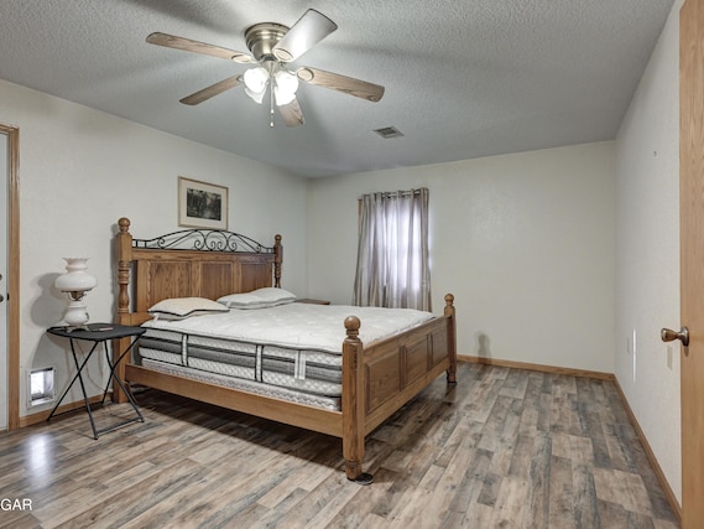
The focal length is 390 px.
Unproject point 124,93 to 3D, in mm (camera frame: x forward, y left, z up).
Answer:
(2910, 1744, 1306)

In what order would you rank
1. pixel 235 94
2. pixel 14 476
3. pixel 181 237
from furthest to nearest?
pixel 181 237
pixel 235 94
pixel 14 476

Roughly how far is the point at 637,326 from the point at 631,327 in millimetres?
288

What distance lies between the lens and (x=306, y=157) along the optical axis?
15.6 feet

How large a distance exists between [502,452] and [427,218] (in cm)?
304

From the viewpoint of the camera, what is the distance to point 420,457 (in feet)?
8.06

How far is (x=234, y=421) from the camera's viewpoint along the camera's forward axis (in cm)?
299

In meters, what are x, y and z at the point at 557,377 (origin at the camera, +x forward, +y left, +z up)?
(4.24, -2.17, -1.19)

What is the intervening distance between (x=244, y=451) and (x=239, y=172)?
325 centimetres

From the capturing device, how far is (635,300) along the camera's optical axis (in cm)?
299

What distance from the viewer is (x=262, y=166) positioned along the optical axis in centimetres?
505

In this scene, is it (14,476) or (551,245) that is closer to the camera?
(14,476)

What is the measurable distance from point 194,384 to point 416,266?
3083mm

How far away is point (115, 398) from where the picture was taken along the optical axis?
10.9 feet

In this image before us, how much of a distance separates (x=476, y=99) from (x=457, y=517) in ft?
9.23

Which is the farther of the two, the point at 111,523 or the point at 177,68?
the point at 177,68

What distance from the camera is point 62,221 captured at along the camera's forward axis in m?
3.02

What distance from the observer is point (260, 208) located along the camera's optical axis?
5022 mm

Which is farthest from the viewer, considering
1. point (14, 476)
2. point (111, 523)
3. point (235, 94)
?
point (235, 94)

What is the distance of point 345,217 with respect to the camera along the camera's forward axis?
18.6 feet

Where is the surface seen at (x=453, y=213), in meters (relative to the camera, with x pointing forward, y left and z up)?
(4.94, -1.26, 0.64)

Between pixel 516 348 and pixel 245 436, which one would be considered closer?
pixel 245 436

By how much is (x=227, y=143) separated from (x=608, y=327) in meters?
4.45
